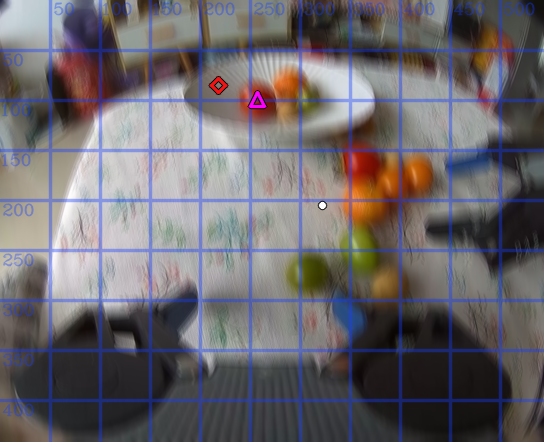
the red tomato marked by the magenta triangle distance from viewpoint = 23.1 cm
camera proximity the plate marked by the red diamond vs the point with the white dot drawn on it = The point with the white dot drawn on it
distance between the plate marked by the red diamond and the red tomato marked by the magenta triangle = 7.3 cm
